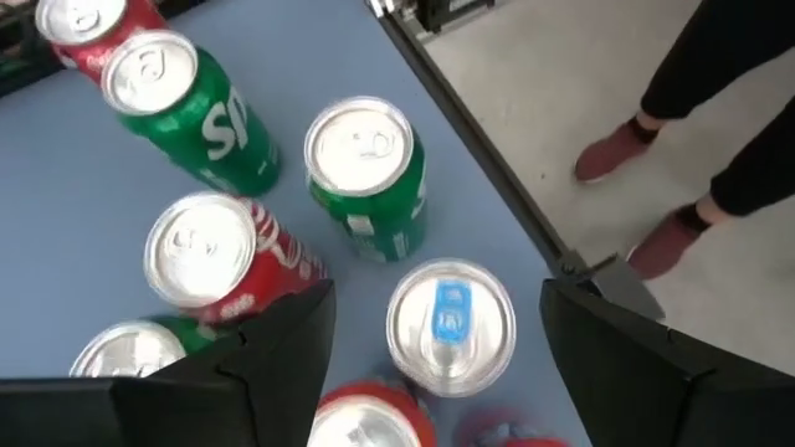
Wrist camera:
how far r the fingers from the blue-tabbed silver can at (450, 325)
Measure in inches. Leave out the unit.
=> 2.1
